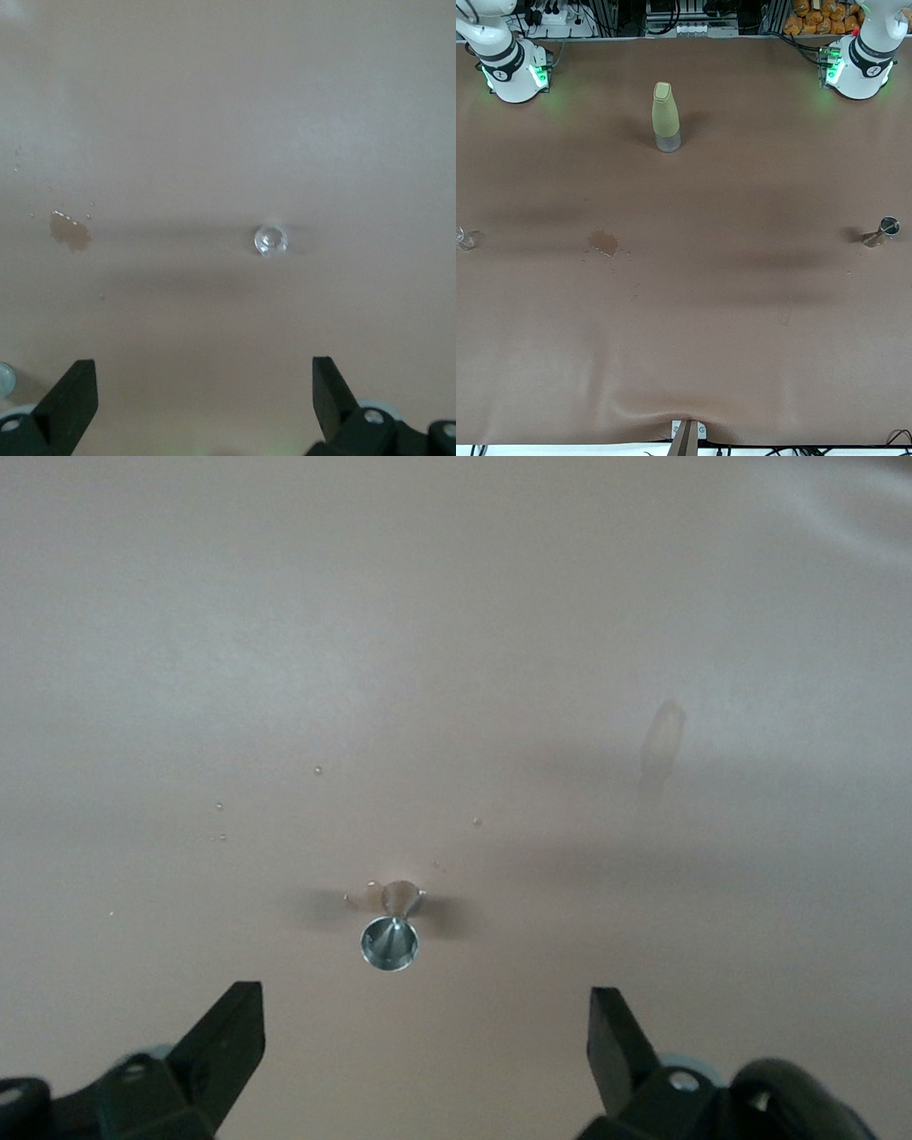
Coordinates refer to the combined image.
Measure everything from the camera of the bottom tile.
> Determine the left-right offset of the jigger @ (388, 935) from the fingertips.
Left by 5.0 cm
